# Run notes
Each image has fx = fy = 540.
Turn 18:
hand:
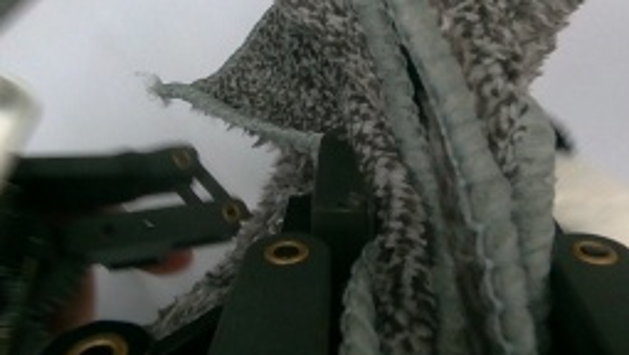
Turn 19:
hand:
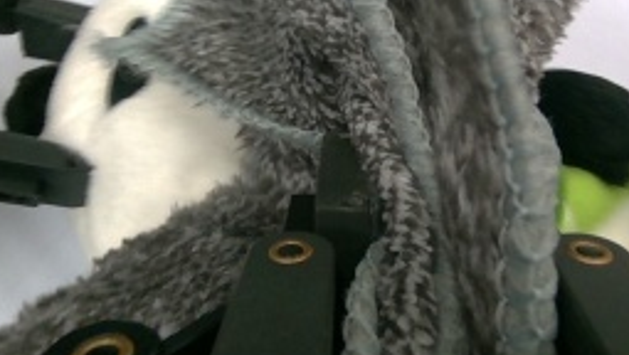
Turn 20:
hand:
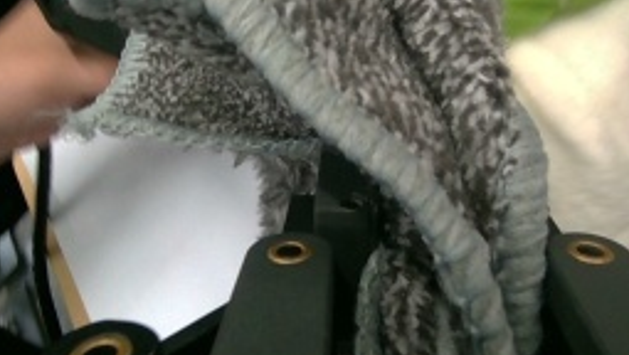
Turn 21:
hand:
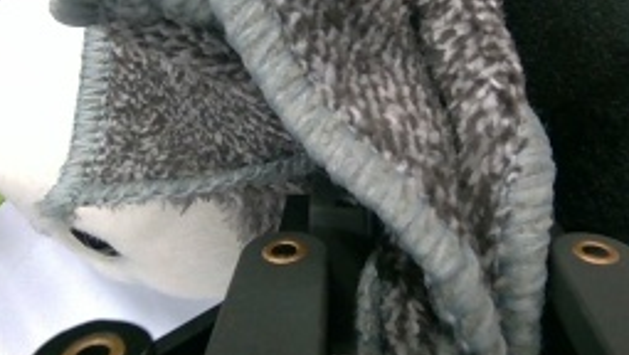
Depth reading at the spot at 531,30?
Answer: About 10.6 centimetres.
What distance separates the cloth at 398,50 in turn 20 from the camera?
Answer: That's 8.0 centimetres.
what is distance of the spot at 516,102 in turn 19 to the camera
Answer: Around 7.1 centimetres.
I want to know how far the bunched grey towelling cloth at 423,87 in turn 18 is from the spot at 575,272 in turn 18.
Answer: ~3.4 centimetres
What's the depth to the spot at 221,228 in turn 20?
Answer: 33.0 centimetres from the camera.
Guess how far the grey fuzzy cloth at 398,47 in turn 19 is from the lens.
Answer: I'd say 8.4 centimetres.
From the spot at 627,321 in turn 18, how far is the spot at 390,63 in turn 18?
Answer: They're about 4.9 centimetres apart.
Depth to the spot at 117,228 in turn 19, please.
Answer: Roughly 15.8 centimetres from the viewpoint.
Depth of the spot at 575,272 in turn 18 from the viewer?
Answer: About 6.9 centimetres.
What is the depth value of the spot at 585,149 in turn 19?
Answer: Somewhere near 12.8 centimetres.
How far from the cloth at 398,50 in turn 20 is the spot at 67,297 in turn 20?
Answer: 36.4 centimetres
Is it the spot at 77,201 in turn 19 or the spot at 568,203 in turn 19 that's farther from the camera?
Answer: The spot at 77,201 in turn 19 is the farther one.
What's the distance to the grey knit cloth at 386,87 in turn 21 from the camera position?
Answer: 7.2 centimetres, roughly.
